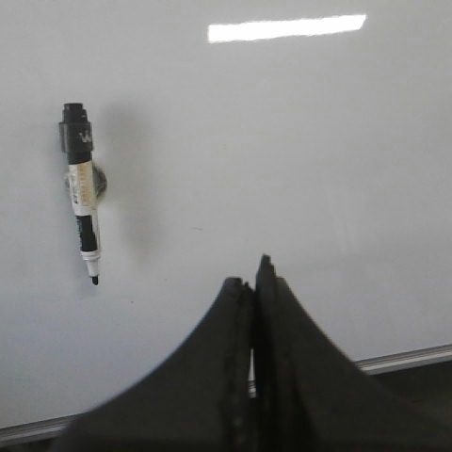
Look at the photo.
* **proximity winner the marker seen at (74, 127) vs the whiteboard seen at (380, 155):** The marker
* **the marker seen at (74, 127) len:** 0.137 m
